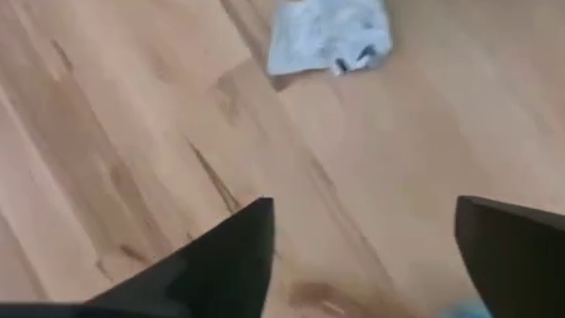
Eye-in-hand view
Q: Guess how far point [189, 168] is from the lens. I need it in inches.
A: 12.0 inches
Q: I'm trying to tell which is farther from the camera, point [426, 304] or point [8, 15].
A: point [8, 15]
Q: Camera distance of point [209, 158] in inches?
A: 11.8 inches
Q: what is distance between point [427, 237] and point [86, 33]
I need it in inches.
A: 11.0 inches
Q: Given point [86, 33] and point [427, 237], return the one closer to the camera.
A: point [427, 237]
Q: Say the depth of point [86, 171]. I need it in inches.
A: 12.7 inches
